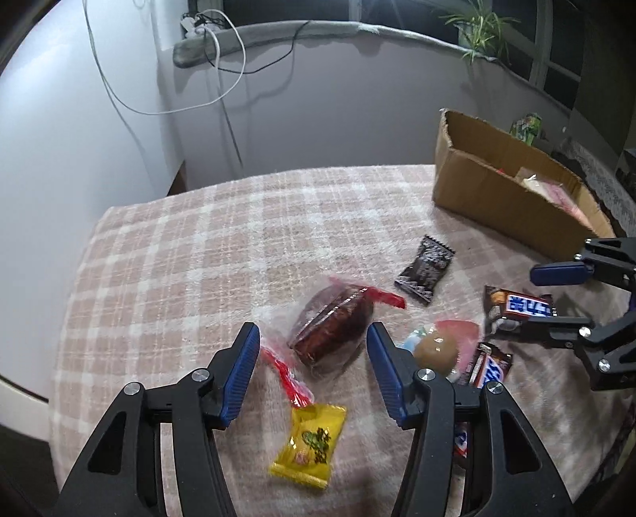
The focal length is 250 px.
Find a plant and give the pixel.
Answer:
(481,28)

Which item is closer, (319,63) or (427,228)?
(427,228)

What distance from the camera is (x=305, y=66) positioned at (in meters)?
0.43

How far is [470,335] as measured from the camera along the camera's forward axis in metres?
0.12

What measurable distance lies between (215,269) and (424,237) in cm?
15.8

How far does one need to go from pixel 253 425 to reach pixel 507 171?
415mm

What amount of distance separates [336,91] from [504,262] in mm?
543

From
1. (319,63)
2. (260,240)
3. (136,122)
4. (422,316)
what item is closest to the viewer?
(422,316)

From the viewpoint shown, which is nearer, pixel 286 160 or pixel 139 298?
pixel 139 298

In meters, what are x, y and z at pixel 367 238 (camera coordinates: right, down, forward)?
(0.042, -0.020, 0.184)

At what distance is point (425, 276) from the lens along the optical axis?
0.504 feet

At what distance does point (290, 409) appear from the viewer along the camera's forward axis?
0.11m

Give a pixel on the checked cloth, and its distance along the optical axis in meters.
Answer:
[238, 238], 0.186 meters

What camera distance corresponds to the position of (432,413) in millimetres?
56

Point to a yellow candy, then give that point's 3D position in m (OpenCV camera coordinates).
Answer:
(308, 445), at (-0.002, 0.082, 0.090)

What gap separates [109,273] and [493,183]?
0.34 meters

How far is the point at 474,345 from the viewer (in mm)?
116

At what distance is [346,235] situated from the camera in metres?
0.19

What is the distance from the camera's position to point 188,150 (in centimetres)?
53.7

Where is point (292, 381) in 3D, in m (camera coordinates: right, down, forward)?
(-0.011, 0.063, 0.121)
